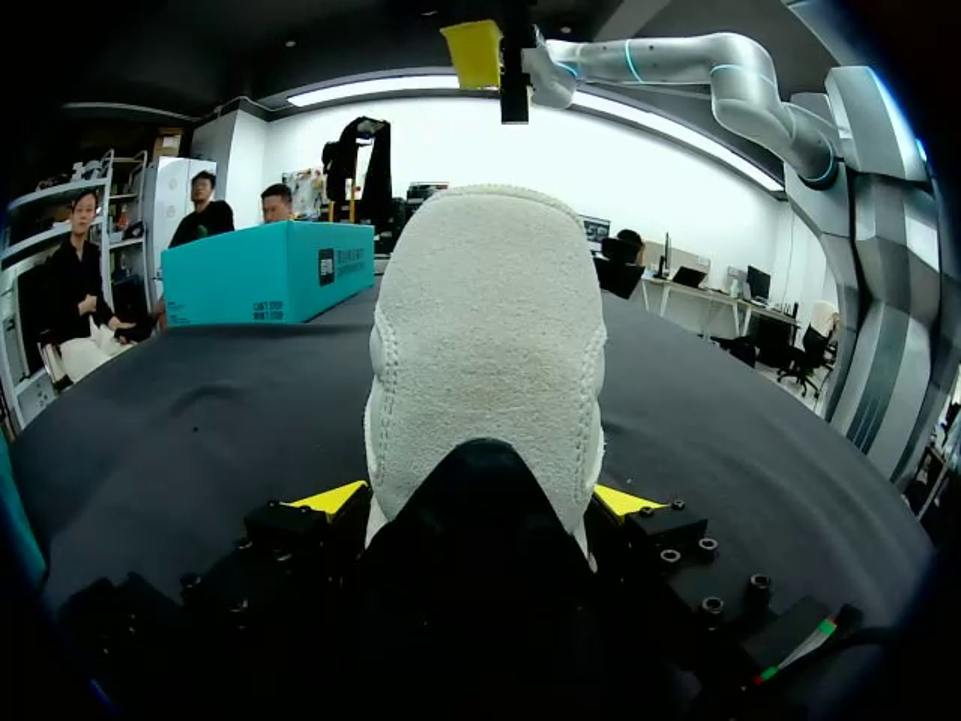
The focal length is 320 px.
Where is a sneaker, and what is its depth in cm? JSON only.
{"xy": [490, 346], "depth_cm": 7.4}
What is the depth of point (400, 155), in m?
2.60
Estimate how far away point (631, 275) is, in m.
1.91
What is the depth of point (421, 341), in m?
0.07
